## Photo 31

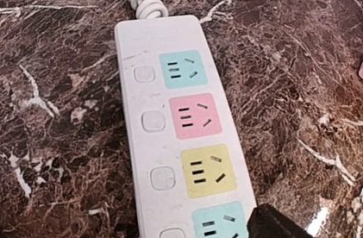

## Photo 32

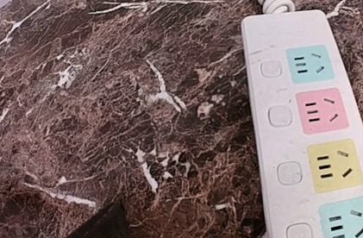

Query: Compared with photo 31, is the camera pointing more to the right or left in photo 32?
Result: left
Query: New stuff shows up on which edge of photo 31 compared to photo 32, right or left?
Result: right
